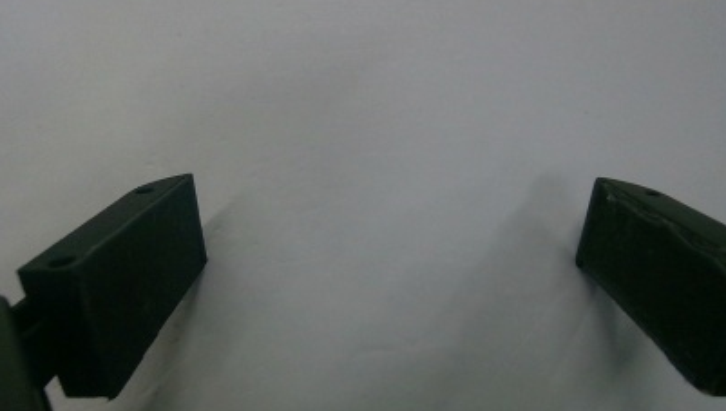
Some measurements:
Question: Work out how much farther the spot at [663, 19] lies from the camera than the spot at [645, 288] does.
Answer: Approximately 6.2 cm.

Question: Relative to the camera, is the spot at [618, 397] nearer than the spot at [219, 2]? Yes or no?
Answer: Yes.

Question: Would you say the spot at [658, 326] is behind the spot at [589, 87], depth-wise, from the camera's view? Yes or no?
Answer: No.

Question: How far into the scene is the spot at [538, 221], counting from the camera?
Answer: Close to 10.1 cm.

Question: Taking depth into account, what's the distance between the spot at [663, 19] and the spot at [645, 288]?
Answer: My estimate is 11.3 cm.

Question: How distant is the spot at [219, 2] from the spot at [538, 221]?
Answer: Roughly 12.2 cm.

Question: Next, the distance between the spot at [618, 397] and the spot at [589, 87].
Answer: They're about 8.7 cm apart.

